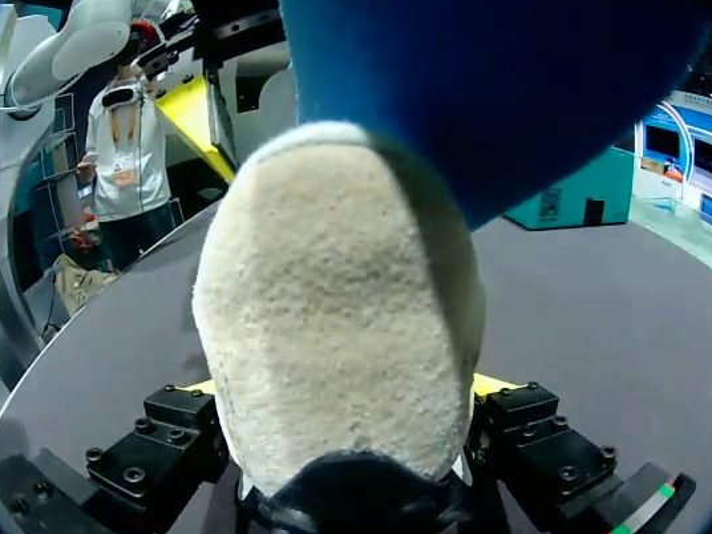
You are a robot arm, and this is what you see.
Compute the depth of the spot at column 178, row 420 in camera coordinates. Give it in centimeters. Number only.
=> 5.9
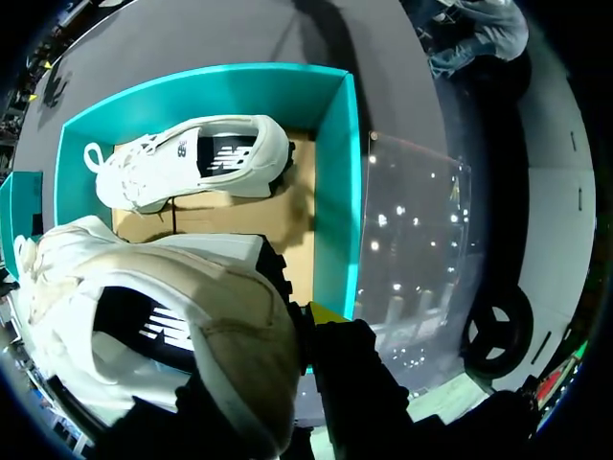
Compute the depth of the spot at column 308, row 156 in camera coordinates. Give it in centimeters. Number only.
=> 27.8
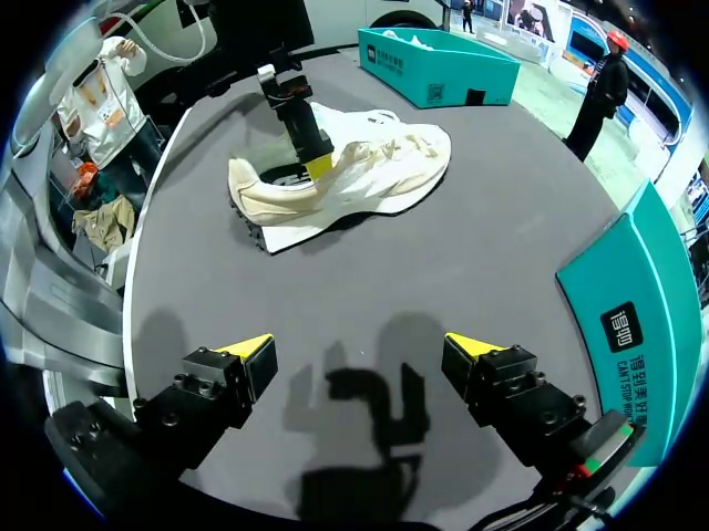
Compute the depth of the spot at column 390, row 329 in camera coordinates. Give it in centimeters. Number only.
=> 22.0
